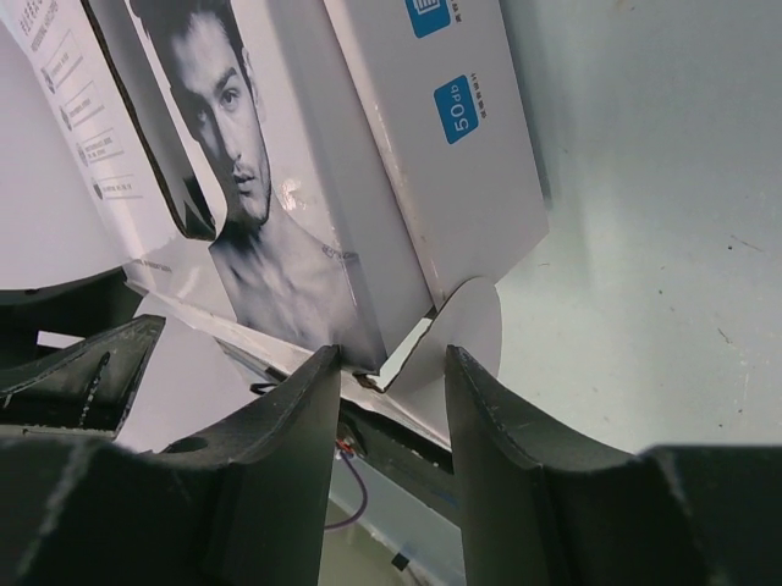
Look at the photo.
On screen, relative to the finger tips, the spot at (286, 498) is lower.
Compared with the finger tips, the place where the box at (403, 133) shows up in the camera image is higher.
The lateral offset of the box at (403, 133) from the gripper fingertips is 0.003m to the right.
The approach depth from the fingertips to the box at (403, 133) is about 0.026m.
